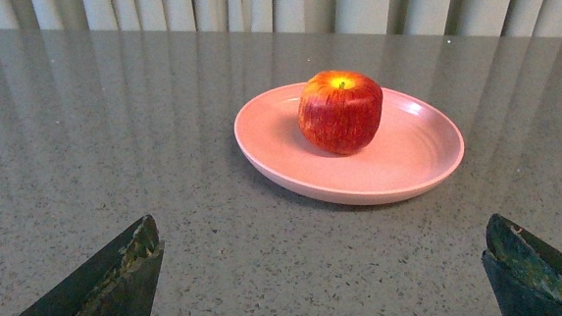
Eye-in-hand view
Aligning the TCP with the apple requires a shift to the right.
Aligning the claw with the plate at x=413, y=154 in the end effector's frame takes 10.9 cm right and 11.6 cm down.
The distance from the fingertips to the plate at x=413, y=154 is 26.7 cm.
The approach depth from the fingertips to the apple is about 19.9 cm.
